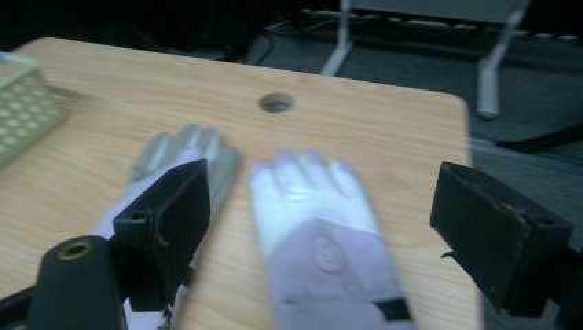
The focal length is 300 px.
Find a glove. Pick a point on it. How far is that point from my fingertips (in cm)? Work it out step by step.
Where the fingertips would meet: pixel (314, 182), depth ≈ 11.2 cm
Glove: pixel (334, 290), depth ≈ 21.1 cm
Forward = object depth - fingertip depth = 21.1 - 11.2 = 9.9 cm
Right of the fingertips ≈ 2.2 cm
Down from the fingertips ≈ 8.3 cm
Straight-line distance = sqrt(forward^2 + right^2 + down^2) = sqrt(9.9^2 + 2.2^2 + 8.3^2) = 13.1 cm
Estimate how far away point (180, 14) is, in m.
1.437
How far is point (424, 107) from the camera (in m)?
0.403
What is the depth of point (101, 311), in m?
0.044
